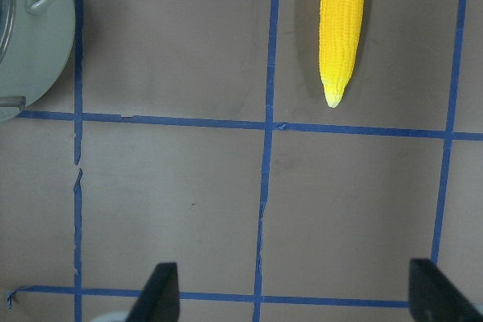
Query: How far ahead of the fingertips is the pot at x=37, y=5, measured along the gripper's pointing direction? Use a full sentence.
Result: The forward offset of the pot at x=37, y=5 from the gripper's fingertips along the tool axis is 204 mm.
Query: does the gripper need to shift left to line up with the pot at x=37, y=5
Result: yes
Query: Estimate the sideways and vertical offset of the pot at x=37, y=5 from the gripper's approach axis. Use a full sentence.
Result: It's 223 mm to the left and 155 mm up in the gripper's frame.
